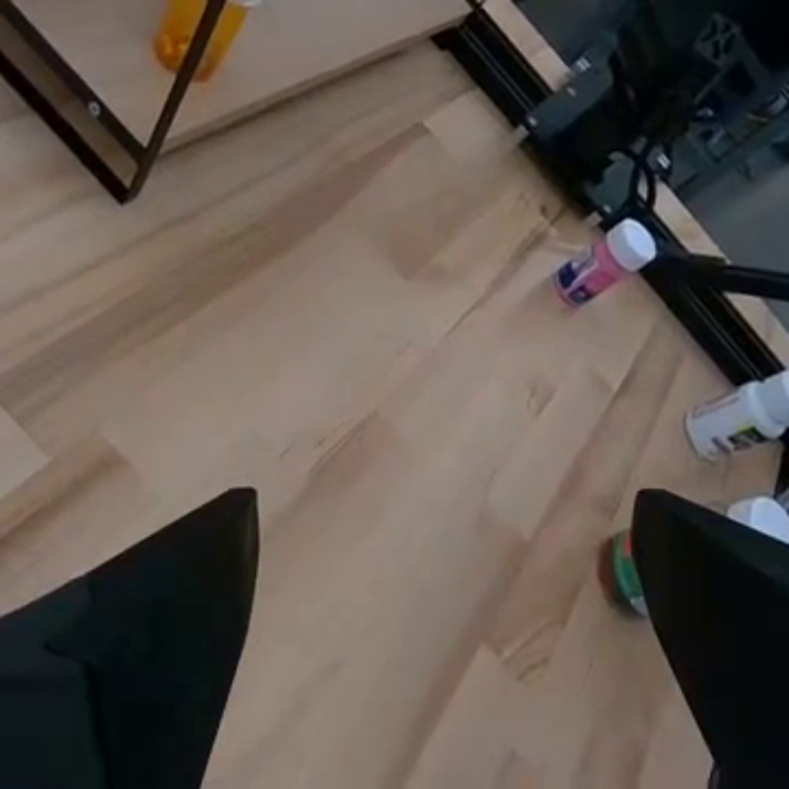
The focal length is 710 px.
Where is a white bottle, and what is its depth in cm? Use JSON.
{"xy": [744, 419], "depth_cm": 59.0}
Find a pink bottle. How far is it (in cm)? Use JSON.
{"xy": [621, 253], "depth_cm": 56.1}
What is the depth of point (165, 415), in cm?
36.4
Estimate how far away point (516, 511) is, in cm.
47.5
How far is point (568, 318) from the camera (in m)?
0.600
